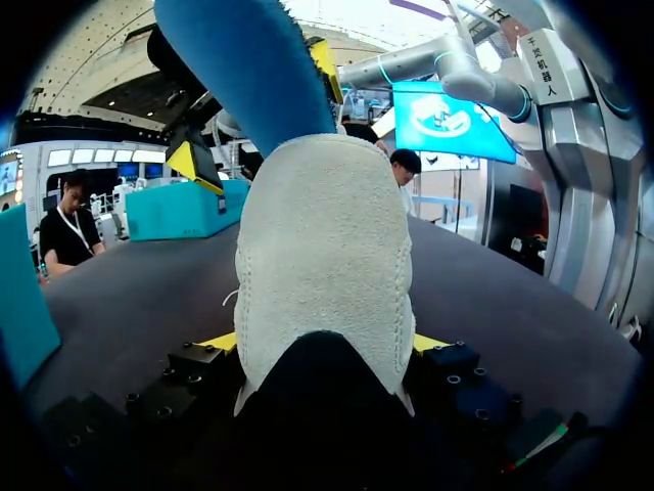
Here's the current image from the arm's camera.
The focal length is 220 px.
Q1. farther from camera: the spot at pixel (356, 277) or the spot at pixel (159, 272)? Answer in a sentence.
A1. For the spot at pixel (356, 277) versus the spot at pixel (159, 272), the deeper object is the spot at pixel (159, 272).

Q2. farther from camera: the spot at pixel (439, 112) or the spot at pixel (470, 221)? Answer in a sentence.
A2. For the spot at pixel (439, 112) versus the spot at pixel (470, 221), the deeper object is the spot at pixel (470, 221).

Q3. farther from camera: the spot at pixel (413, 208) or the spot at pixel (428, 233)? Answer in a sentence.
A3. For the spot at pixel (413, 208) versus the spot at pixel (428, 233), the deeper object is the spot at pixel (413, 208).

